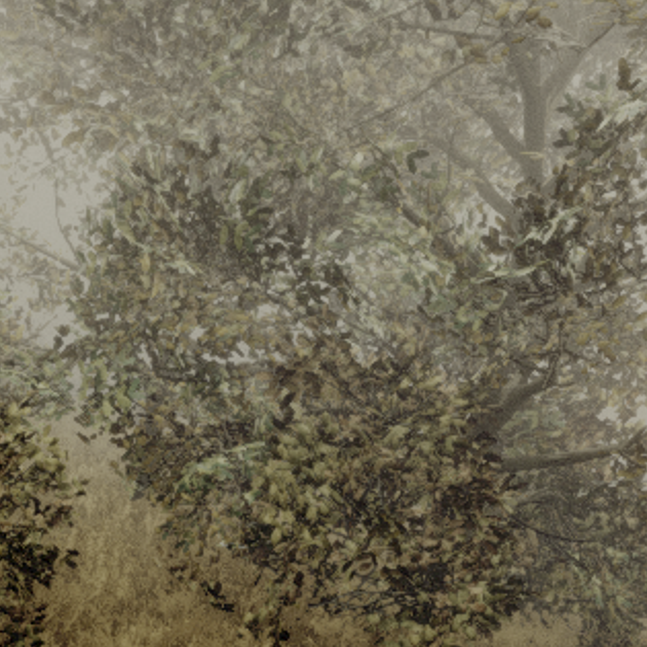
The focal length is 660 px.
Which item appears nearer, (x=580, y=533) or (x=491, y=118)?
(x=491, y=118)

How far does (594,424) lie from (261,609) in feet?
18.9

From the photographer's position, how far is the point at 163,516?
911 centimetres

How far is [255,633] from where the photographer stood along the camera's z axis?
21.9 feet

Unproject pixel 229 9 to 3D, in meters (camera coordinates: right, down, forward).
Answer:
(-0.83, -2.55, 5.66)

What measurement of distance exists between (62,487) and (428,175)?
4044mm

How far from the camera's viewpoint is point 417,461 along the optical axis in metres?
7.19

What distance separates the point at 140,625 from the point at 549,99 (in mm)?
6974

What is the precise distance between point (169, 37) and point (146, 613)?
6.16 meters

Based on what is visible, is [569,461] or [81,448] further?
[81,448]

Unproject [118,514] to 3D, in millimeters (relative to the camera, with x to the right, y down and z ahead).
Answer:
(-2825, 2636, 8472)

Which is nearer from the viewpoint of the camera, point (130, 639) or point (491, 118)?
point (130, 639)

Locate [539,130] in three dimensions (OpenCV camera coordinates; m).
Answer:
(2.11, -1.91, 7.44)

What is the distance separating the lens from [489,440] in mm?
6341

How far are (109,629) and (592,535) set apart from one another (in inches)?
246

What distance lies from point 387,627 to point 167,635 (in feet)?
7.04

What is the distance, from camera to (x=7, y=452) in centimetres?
420

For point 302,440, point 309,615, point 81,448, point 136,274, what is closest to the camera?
point 302,440

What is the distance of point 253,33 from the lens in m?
5.80

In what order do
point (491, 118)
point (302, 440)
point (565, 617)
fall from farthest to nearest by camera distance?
point (565, 617) → point (491, 118) → point (302, 440)

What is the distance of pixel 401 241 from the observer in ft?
19.4

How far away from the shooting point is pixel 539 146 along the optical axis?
7538mm

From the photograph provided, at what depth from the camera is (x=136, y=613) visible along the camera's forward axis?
661 centimetres
